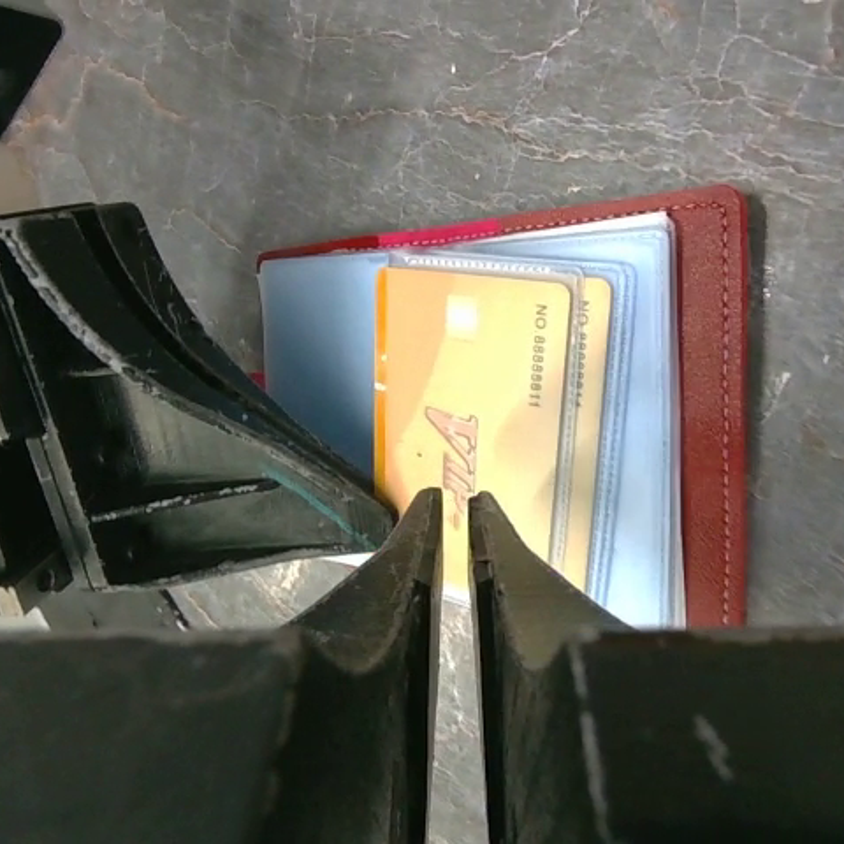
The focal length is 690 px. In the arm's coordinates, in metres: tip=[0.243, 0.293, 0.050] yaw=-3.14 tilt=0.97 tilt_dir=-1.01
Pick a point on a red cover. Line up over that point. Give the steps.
Red cover: pixel (709, 215)
Going straight down, the gripper lands at: (522, 484)
Offset right in the image ≈ 0.044 m
Offset up in the image ≈ 0.061 m
Image right, in the arm's axes = (cos(yaw), sin(yaw)) = (cos(-3.14), sin(-3.14)) = (-1.000, -0.002)
Image up, in the arm's axes = (-sin(yaw), cos(yaw)) = (0.002, -1.000)
Move = offset right × image right + offset up × image up = 0.044 × (-1.000, -0.002) + 0.061 × (0.002, -1.000) = (-0.044, -0.061) m
Goal = tip + move = (0.243, 0.293) + (-0.044, -0.061) = (0.199, 0.232) m
Length of the move = √((-0.044)² + (-0.061)²) = 0.075 m
Lined up before the move (within 0.02 m)? 0.075 ≥ 0.02, so no
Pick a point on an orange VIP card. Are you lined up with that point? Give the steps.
Orange VIP card: pixel (472, 347)
Going straight down, the gripper lands at: (522, 484)
Offset right in the image ≈ -0.012 m
Offset up in the image ≈ 0.034 m
Image right, in the arm's axes = (cos(yaw), sin(yaw)) = (cos(-3.14), sin(-3.14)) = (-1.000, -0.002)
Image up, in the arm's axes = (-sin(yaw), cos(yaw)) = (0.002, -1.000)
Move = offset right × image right + offset up × image up = -0.012 × (-1.000, -0.002) + 0.034 × (0.002, -1.000) = (0.012, -0.034) m
Goal = tip + move = (0.243, 0.293) + (0.012, -0.034) = (0.255, 0.259) m
Length of the move = √(0.012² + (-0.034)²) = 0.036 m
Lined up (within 0.02 m)? 0.036 ≥ 0.02, so no
